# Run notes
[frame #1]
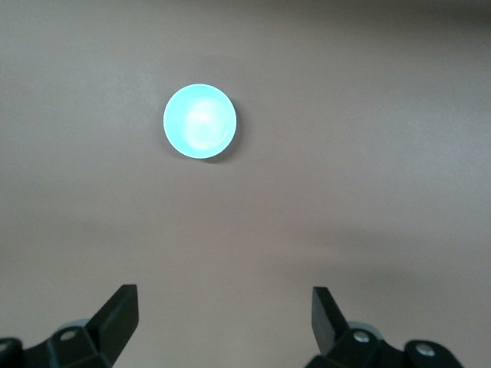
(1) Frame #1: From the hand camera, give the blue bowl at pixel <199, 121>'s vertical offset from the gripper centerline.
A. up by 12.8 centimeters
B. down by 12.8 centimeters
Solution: A
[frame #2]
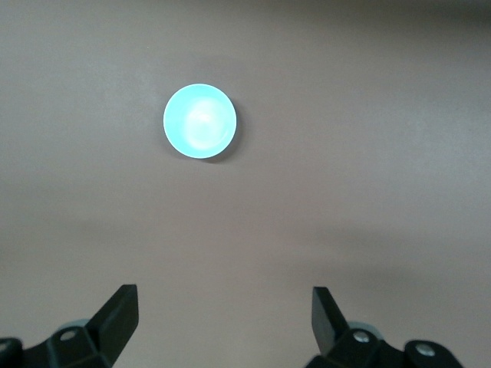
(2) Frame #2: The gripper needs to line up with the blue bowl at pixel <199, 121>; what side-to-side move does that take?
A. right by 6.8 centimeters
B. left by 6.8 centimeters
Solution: B
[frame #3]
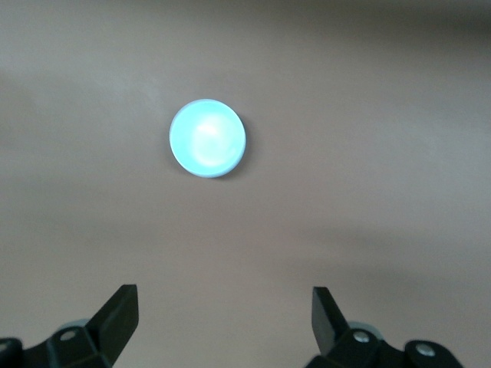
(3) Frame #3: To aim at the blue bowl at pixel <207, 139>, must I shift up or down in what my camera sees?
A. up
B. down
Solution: A
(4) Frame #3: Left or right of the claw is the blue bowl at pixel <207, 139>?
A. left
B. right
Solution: A
